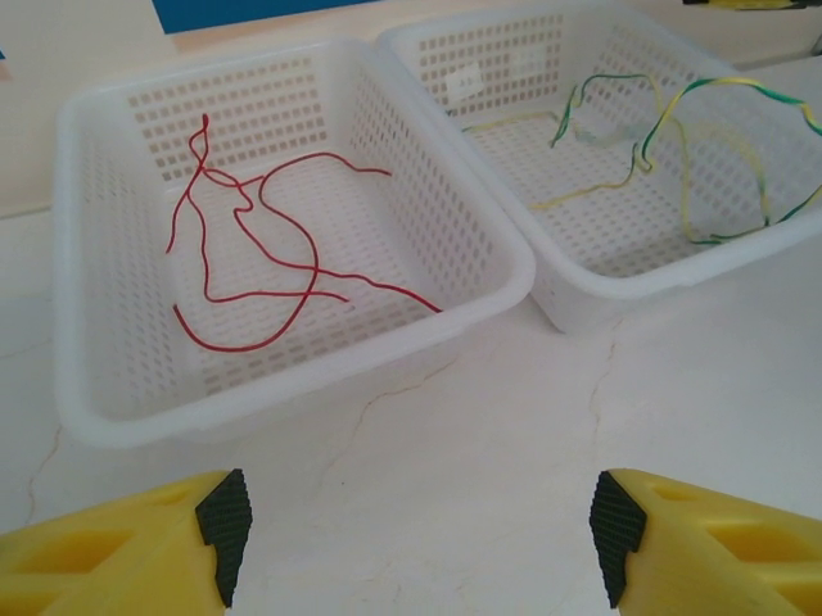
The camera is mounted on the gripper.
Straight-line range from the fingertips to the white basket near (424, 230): 32.2 centimeters.
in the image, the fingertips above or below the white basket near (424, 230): Below.
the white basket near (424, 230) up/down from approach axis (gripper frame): Down 4.7 centimeters.
